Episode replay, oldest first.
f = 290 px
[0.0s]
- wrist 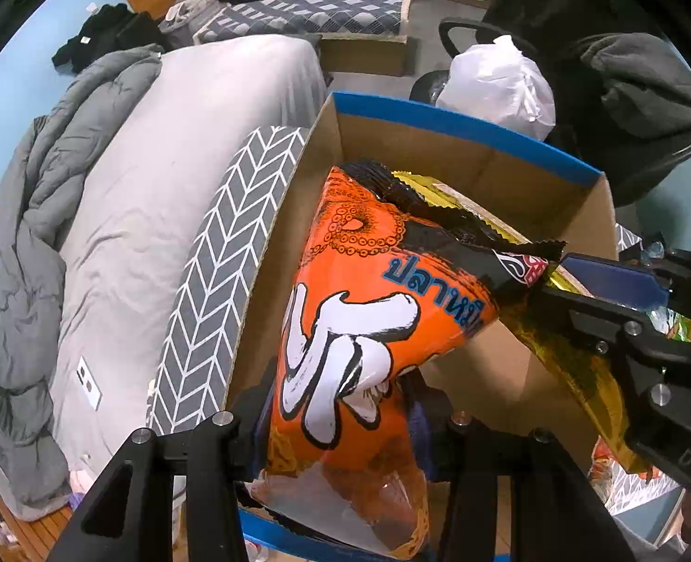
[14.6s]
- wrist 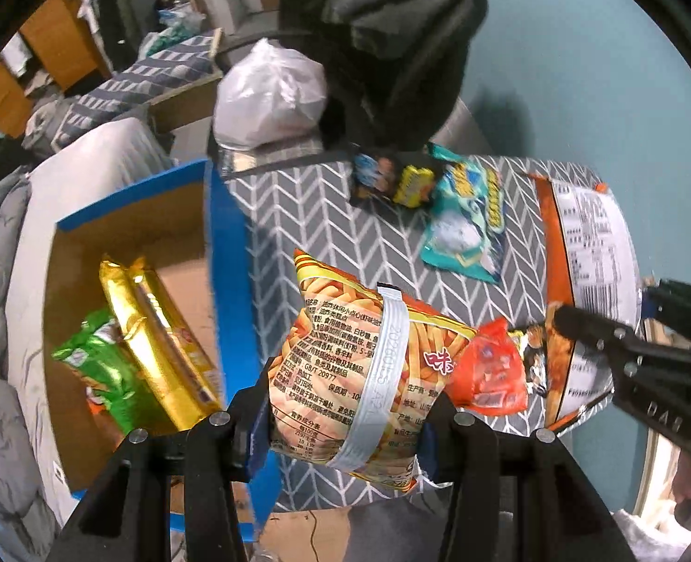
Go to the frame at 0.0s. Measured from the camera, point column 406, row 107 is 168 mm away.
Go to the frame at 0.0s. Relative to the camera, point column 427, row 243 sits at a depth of 76 mm.
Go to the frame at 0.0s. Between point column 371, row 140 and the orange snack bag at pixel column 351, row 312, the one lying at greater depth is point column 371, row 140.
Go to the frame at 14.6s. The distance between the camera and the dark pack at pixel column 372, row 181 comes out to 260 mm.
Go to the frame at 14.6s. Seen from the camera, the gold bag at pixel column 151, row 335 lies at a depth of 212 mm.
